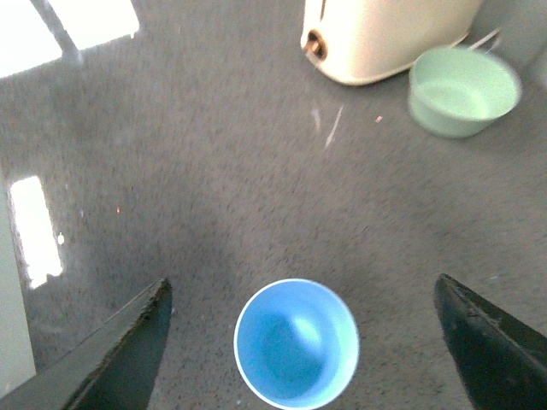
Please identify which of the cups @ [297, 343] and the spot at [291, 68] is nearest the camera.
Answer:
The cups @ [297, 343]
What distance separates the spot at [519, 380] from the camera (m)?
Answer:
0.070 metres
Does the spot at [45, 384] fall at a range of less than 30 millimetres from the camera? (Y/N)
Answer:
N
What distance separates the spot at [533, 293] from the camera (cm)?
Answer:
32.7 centimetres
